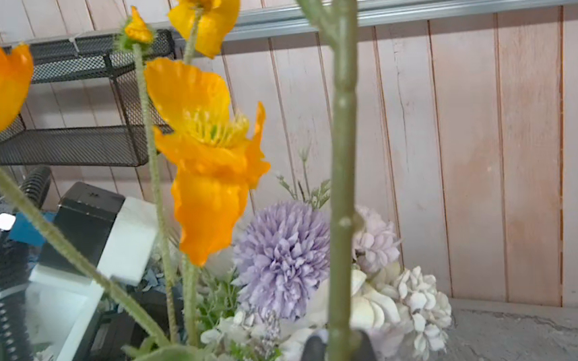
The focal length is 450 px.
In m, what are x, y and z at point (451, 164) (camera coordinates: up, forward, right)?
(0.021, 0.564, 0.207)

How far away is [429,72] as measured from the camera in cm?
52.1

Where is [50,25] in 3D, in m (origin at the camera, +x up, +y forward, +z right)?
(0.229, 0.707, -0.366)

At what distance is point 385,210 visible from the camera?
24.80 inches

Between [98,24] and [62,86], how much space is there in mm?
132

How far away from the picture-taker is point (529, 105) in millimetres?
493

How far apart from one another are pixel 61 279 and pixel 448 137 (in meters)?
0.453

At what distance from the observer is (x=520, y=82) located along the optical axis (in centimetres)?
48.5

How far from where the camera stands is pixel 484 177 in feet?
1.815

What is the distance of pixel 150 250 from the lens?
0.749 ft

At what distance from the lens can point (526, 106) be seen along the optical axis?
494mm

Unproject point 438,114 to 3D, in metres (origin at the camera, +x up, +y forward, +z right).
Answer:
(0.078, 0.540, 0.186)

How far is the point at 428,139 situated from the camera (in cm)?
55.9

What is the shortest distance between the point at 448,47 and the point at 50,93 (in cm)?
63.1

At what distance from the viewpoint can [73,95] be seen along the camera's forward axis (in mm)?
747

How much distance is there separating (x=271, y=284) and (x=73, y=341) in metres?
0.095

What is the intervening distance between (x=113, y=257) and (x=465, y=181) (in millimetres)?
461

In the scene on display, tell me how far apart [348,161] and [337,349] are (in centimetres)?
3.0
